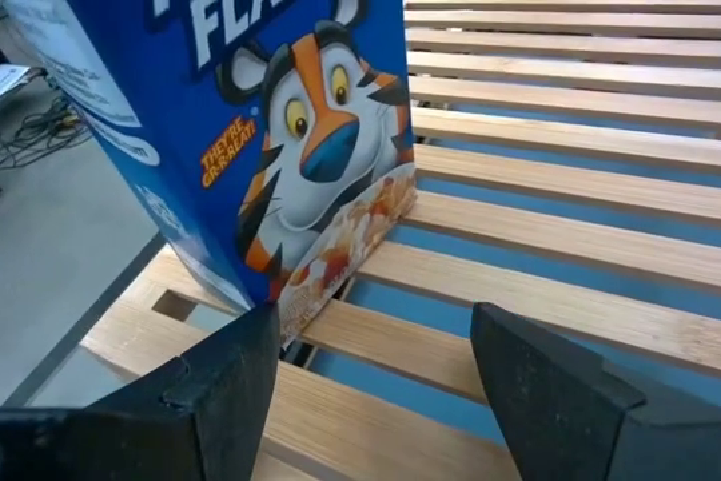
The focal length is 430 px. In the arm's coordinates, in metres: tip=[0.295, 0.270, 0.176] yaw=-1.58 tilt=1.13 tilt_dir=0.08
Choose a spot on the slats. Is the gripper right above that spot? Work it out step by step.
Slats: pixel (377, 340)
Spot straight below the gripper: (384, 351)
Error right in the image ≈ -0.002 m
Error up in the image ≈ 0.004 m
Image right, in the arm's axes = (cos(yaw), sin(yaw)) = (cos(-1.58), sin(-1.58)) = (-0.009, -1.000)
Image up, in the arm's axes = (-sin(yaw), cos(yaw)) = (1.000, -0.009)
Move = error right × image right + error up × image up = -0.002 × (-0.009, -1.000) + 0.004 × (1.000, -0.009) = (0.004, 0.002) m
Goal = tip + move = (0.295, 0.270) + (0.004, 0.002) = (0.299, 0.272) m
Length of the move = √(0.004² + 0.002²) = 0.004 m
Lined up (within 0.02 m)? 0.004 < 0.02, so yes
